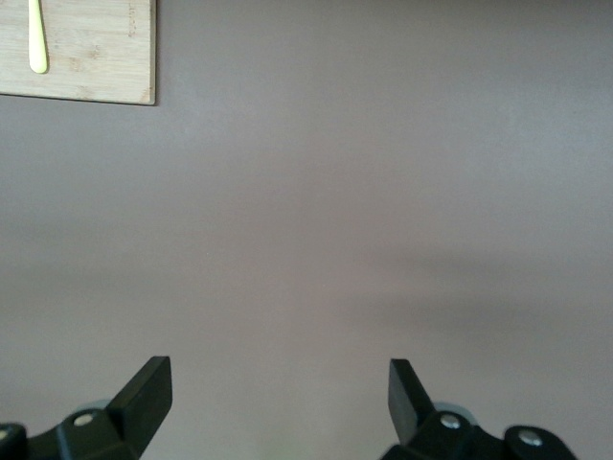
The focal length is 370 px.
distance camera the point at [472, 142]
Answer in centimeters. 54.1 centimeters
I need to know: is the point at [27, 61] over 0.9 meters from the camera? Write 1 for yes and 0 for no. 0
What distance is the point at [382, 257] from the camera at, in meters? 0.578 meters
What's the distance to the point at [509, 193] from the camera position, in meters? 0.552 meters
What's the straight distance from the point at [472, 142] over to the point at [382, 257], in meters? 0.215 meters
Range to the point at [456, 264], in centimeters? 57.5 centimeters
